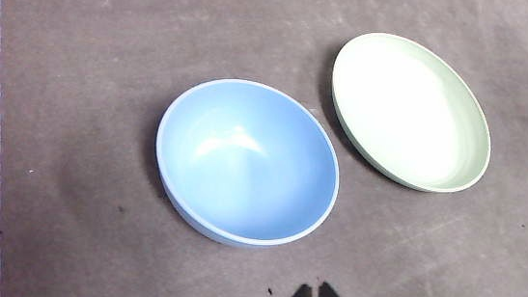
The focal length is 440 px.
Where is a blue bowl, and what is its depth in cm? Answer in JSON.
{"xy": [248, 162], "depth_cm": 36.8}
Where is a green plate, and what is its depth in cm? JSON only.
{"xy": [411, 111], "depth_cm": 50.1}
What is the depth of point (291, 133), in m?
0.370
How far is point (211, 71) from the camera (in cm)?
40.6
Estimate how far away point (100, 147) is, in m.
0.331
